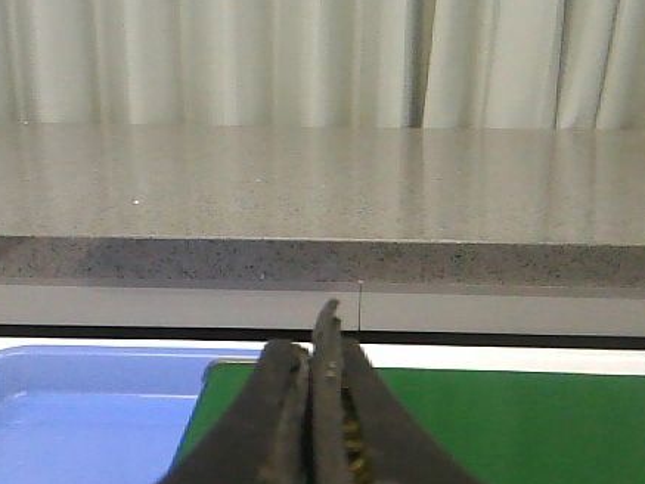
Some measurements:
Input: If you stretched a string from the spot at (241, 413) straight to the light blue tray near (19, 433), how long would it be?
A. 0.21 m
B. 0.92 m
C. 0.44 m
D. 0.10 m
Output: C.
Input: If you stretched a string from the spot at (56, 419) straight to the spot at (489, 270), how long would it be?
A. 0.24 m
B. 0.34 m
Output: B.
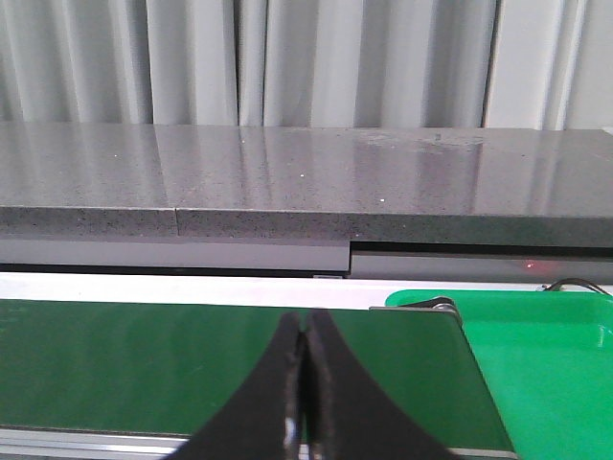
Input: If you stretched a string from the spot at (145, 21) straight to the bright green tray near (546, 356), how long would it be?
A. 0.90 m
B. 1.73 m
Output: A.
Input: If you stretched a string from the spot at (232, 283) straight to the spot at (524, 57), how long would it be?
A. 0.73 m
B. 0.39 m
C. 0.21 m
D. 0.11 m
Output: A.
